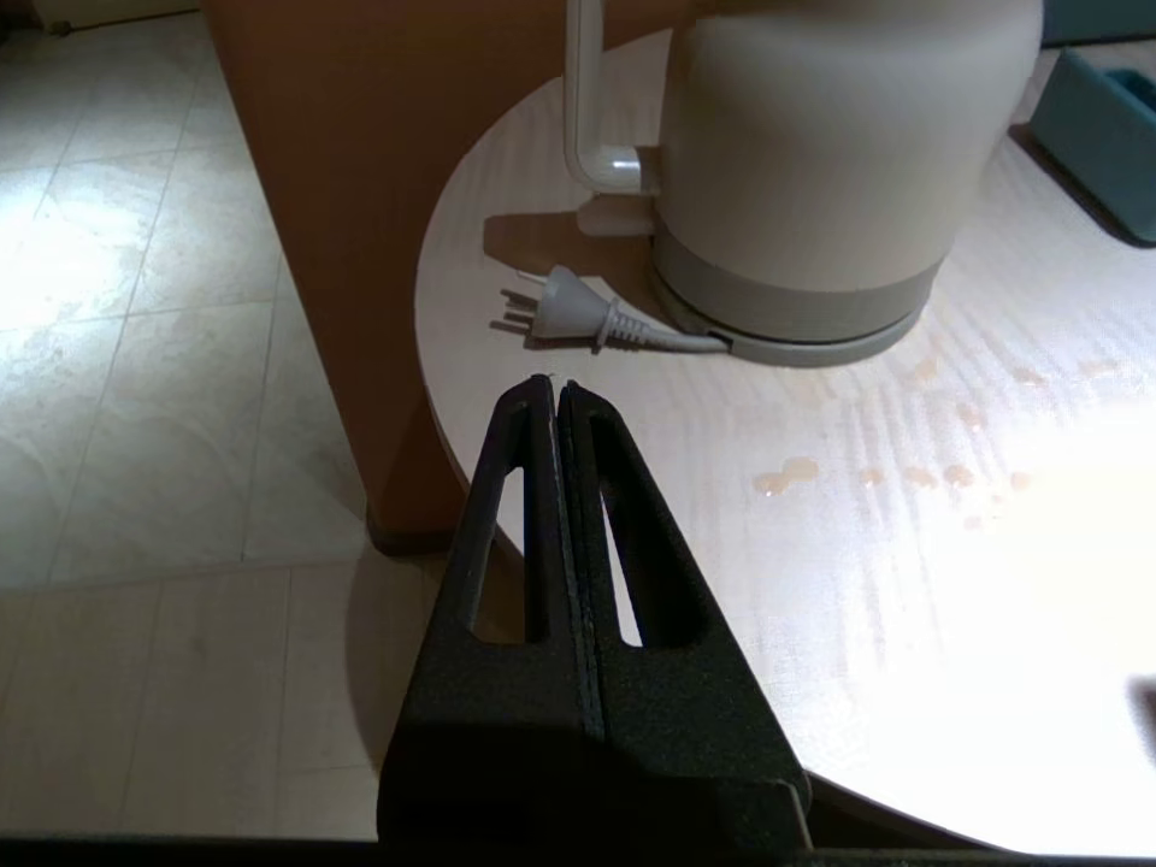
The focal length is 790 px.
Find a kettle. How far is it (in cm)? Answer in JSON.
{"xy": [839, 106], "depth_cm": 29.8}
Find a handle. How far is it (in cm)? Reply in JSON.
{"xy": [605, 164], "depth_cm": 37.2}
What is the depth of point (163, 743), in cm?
111.7
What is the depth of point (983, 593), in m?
0.317
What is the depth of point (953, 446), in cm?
36.4
